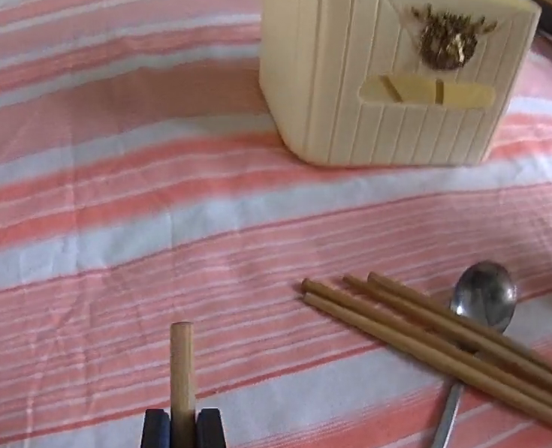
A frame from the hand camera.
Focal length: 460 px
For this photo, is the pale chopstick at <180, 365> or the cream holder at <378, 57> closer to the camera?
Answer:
pale chopstick
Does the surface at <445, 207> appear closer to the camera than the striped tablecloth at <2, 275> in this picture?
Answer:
No
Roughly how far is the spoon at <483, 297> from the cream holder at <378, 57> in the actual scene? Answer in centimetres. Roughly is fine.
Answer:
13
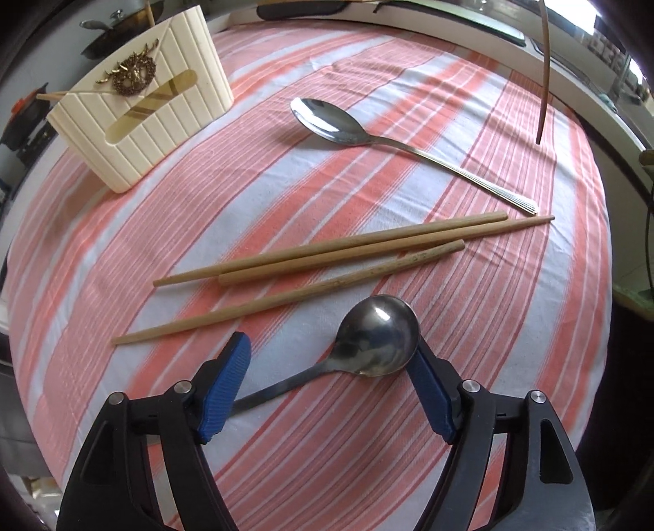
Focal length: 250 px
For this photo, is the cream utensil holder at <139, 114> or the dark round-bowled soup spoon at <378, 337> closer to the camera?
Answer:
dark round-bowled soup spoon
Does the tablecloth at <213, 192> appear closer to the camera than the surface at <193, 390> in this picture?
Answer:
No
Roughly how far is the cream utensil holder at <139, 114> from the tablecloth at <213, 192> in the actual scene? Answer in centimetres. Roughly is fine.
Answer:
11
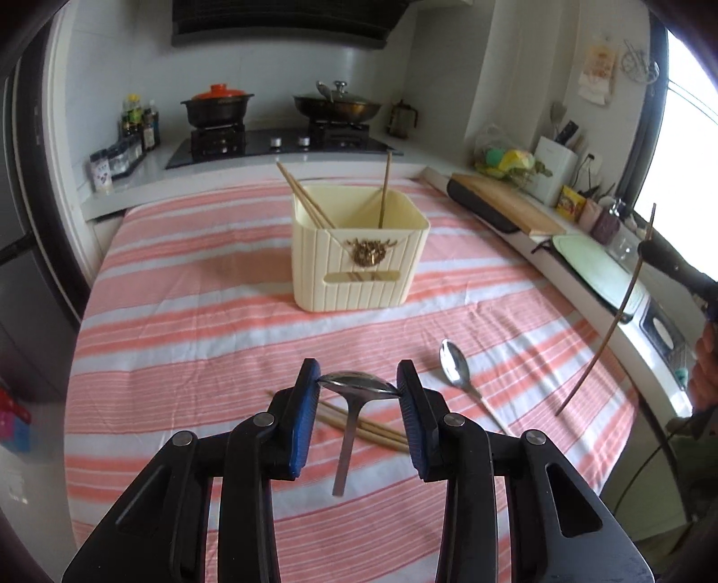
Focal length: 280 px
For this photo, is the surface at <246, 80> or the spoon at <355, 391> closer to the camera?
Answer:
spoon at <355, 391>
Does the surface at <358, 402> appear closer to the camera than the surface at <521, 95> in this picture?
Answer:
Yes
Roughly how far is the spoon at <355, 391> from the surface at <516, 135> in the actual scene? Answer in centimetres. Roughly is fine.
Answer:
116
